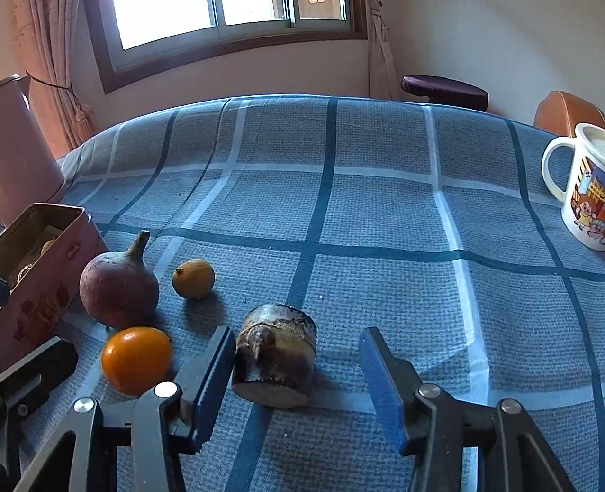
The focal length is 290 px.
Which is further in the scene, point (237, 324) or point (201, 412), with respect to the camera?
point (237, 324)

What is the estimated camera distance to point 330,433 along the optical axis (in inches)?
4.33

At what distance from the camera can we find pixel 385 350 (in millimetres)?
96

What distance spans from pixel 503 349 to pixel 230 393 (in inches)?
5.75

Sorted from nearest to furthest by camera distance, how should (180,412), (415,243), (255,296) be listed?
(180,412)
(255,296)
(415,243)

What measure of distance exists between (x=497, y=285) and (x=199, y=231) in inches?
8.74

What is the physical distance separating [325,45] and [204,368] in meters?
1.943

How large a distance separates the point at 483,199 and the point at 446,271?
0.383 ft

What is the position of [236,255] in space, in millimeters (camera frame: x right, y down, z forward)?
(-47, 7, 202)

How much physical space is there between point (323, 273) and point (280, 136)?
0.175 metres

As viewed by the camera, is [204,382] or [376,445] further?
[376,445]

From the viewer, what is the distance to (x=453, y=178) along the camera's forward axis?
0.248 metres

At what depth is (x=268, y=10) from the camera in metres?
1.241

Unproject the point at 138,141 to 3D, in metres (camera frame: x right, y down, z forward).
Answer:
(-0.223, -0.145, 0.335)

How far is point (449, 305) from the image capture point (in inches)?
5.99

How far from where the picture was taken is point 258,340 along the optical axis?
108 millimetres

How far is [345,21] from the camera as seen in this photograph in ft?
5.272

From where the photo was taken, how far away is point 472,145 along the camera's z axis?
0.248 m

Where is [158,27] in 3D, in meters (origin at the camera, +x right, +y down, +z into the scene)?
(-0.620, -0.967, 0.889)

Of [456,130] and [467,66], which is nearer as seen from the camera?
[456,130]

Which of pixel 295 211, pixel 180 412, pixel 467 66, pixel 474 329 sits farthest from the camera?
pixel 467 66

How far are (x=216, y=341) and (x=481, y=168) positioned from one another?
0.280 m

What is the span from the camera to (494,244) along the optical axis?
0.190 metres
